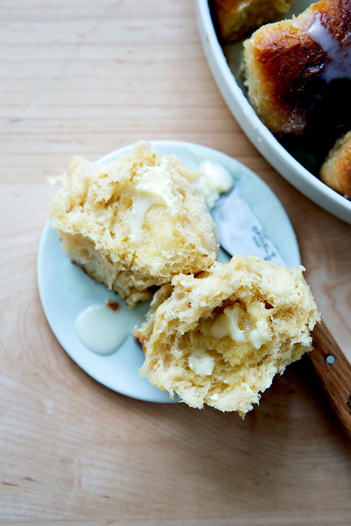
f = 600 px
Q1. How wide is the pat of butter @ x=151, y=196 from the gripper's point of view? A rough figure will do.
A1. 26 mm

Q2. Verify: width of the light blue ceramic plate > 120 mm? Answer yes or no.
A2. yes

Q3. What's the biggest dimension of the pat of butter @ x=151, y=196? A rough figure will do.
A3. 48 mm

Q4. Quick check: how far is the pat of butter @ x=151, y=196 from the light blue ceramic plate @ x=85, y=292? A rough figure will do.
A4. 84 mm

